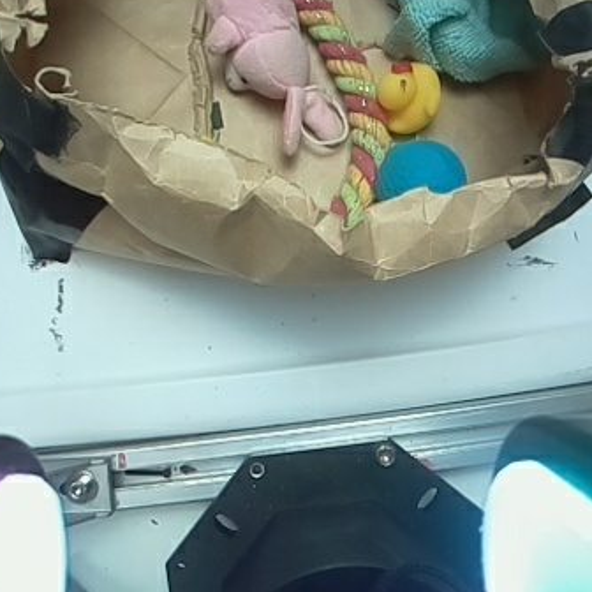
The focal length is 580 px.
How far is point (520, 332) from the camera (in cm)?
28.2
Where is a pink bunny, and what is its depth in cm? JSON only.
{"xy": [251, 9], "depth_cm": 26.8}
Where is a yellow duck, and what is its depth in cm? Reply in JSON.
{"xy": [411, 88], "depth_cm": 27.2}
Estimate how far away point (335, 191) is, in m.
0.286
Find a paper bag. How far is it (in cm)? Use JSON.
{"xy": [66, 20], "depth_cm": 29.7}
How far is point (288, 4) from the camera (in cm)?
27.1
